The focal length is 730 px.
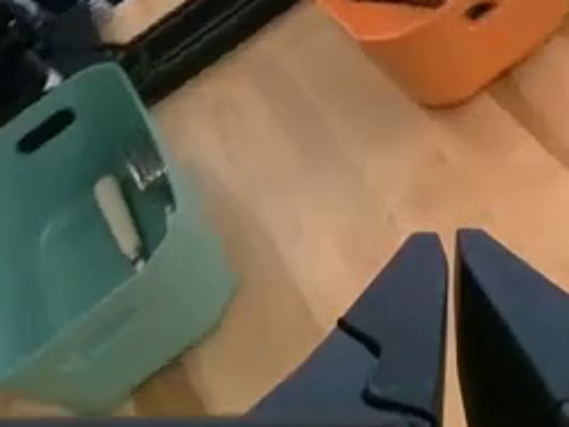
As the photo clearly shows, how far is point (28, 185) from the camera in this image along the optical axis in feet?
1.739

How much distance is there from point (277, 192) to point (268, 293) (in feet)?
0.234

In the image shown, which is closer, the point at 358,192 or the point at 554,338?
the point at 554,338

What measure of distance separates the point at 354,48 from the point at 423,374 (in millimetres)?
462

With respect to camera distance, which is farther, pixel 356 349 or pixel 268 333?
pixel 268 333

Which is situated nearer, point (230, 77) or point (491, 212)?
point (491, 212)

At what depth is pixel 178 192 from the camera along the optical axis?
1.268 ft

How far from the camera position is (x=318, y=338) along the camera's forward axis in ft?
1.284

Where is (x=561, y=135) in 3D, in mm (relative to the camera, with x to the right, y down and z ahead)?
(150, -41, 378)

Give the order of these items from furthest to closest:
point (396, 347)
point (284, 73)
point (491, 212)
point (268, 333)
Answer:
point (284, 73), point (268, 333), point (491, 212), point (396, 347)

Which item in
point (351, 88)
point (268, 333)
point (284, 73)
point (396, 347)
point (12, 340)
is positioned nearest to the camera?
point (396, 347)

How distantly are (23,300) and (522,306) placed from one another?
45.6 cm

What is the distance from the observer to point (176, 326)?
41.0 cm

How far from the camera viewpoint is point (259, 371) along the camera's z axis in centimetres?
39.9

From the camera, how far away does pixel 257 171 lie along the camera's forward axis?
1.596ft

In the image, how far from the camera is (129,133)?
528mm

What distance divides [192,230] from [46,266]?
175mm

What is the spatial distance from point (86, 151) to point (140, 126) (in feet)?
0.144

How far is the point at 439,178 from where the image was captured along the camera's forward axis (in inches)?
15.94

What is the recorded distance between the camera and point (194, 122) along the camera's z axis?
1.809ft

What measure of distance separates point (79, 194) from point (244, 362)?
20.9 centimetres

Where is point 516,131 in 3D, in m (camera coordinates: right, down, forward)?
(0.130, -0.046, 0.396)

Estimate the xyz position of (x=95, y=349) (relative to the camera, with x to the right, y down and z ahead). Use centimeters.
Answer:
(-9.3, 6.7, 39.1)
